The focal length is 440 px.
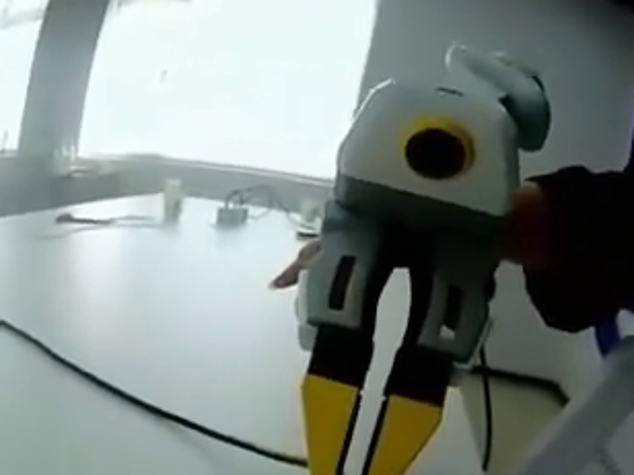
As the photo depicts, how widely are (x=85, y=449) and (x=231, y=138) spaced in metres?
2.448

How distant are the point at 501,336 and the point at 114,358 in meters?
2.366

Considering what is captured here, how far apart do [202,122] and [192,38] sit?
0.592 metres

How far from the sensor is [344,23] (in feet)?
7.739

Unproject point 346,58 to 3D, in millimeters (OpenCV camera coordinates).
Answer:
(159, -1054, 2383)

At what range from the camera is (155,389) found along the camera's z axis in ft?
1.153

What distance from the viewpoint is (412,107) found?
0.156 metres

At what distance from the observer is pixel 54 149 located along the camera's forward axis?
2.677 meters

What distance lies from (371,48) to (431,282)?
240.3 cm

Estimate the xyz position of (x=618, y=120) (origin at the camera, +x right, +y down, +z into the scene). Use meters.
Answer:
(1.709, -0.803, 2.047)

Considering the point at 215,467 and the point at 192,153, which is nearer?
the point at 215,467

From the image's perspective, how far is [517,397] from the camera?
212.7 centimetres

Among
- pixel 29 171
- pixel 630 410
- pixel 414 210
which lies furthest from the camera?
pixel 29 171

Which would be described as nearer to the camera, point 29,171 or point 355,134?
point 355,134

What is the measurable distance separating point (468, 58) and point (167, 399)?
1.103 feet

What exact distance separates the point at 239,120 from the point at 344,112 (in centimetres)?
61.7

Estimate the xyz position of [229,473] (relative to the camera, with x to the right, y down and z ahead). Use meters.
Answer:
(-0.062, 0.159, 0.262)

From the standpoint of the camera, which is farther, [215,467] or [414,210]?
[215,467]

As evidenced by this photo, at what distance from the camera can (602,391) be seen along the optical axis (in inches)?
9.74

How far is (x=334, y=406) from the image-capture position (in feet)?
0.478

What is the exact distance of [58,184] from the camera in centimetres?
244.7

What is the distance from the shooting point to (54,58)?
261.9 cm

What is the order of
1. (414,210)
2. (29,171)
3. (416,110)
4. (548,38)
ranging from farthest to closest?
(29,171) → (548,38) → (414,210) → (416,110)
